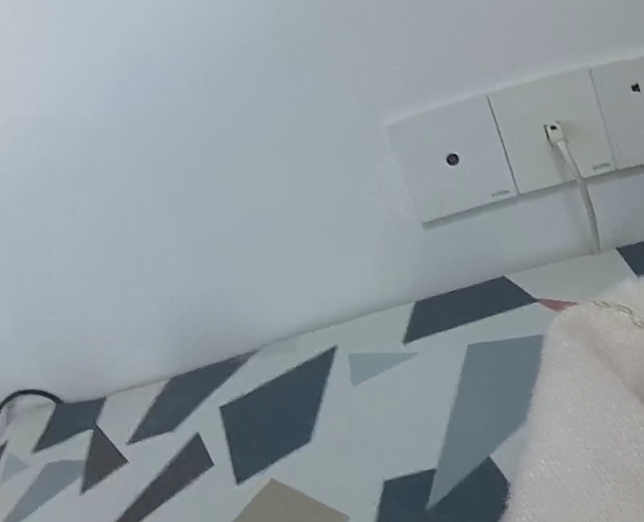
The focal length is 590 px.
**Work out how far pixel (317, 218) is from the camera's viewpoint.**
Depth: 54.2 cm.

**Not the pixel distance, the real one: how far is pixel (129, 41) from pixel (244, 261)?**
About 24.4 cm apart.

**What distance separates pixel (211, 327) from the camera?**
About 60.0 cm.

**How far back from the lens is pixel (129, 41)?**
The camera is 52.5 cm from pixel (129, 41).

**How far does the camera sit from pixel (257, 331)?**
Depth: 59.0 cm.

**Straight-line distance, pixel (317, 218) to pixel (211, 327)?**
It's about 15.9 cm.

